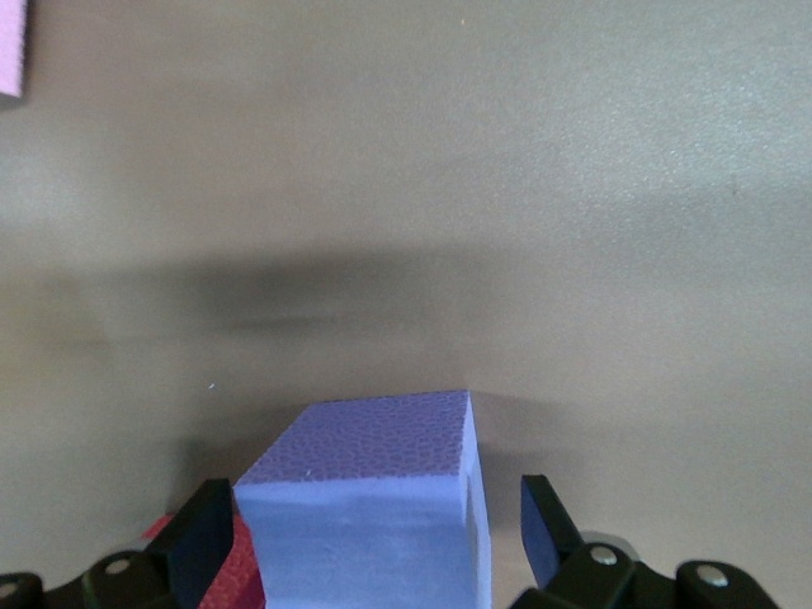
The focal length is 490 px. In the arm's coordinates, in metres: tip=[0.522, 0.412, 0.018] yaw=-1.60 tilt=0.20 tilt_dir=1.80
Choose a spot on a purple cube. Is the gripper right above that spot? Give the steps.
Purple cube: pixel (368, 438)
Spot straight below the gripper: (376, 485)
Error right in the image ≈ 0.001 m
Error up in the image ≈ 0.023 m
Image right, in the arm's axes = (cos(yaw), sin(yaw)) = (cos(-1.60), sin(-1.60)) = (-0.029, -1.000)
Image up, in the arm's axes = (-sin(yaw), cos(yaw)) = (1.000, -0.029)
Move = error right × image right + error up × image up = 0.001 × (-0.029, -1.000) + 0.023 × (1.000, -0.029) = (0.023, -0.002) m
Target = tip + move = (0.522, 0.412) + (0.023, -0.002) = (0.545, 0.410) m
Length of the move = √(0.023² + (-0.002)²) = 0.023 m
Lined up (within 0.02 m)? 0.023 ≥ 0.02, so no
